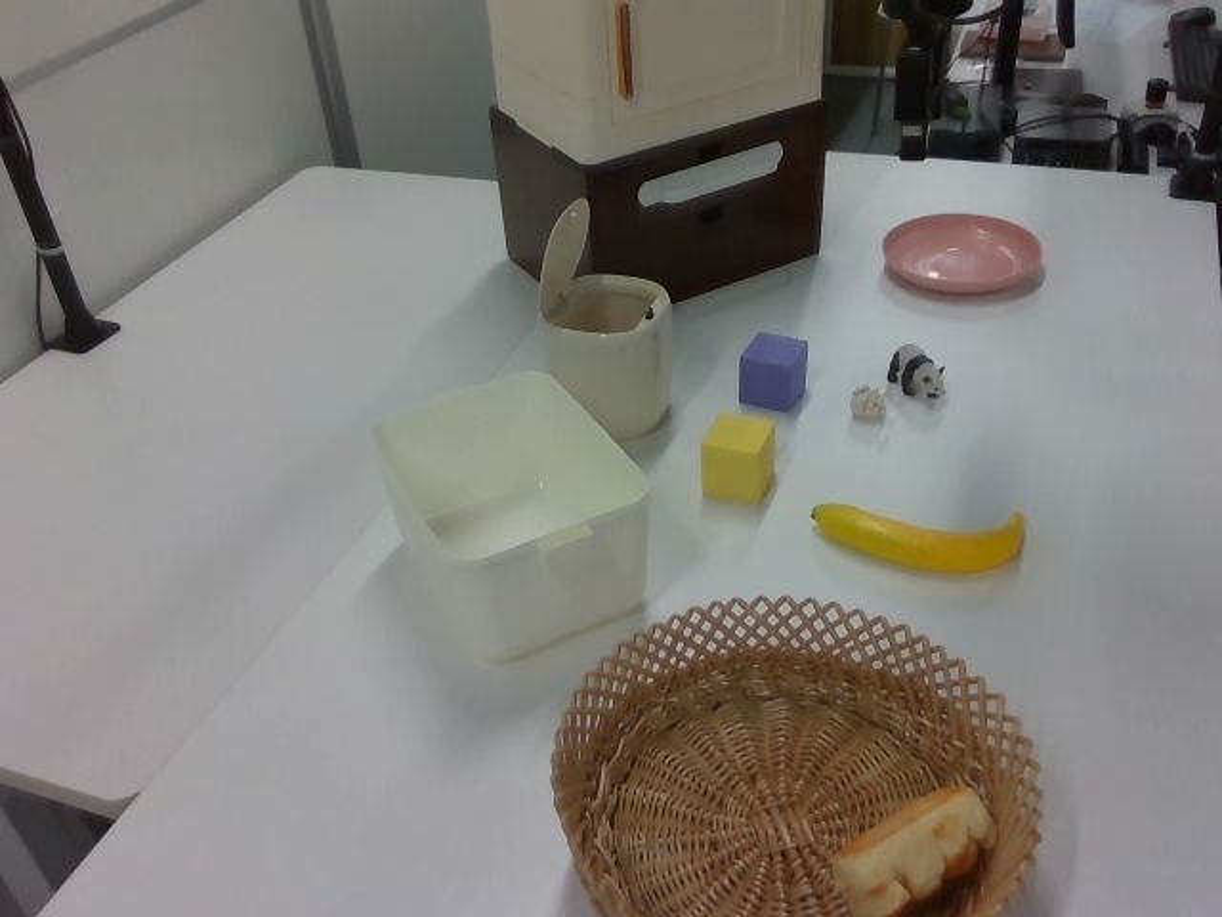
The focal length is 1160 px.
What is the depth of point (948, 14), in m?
0.951
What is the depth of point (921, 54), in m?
0.942
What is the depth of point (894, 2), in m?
0.961
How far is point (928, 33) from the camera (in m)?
0.959
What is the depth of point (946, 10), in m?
0.948
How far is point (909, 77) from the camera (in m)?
0.961
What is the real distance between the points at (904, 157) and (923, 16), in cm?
11.7
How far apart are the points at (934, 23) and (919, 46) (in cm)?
2.2
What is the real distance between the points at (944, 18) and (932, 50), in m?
0.027
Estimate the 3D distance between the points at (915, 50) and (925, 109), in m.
0.048
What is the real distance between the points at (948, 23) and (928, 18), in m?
0.102
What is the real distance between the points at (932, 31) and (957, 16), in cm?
2.2
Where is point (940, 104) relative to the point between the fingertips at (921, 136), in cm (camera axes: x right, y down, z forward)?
2.3, -3.5, 2.0
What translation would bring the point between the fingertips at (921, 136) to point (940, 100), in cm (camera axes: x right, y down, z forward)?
2.2, -3.8, 1.7
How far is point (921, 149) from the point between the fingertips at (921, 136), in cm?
5.1
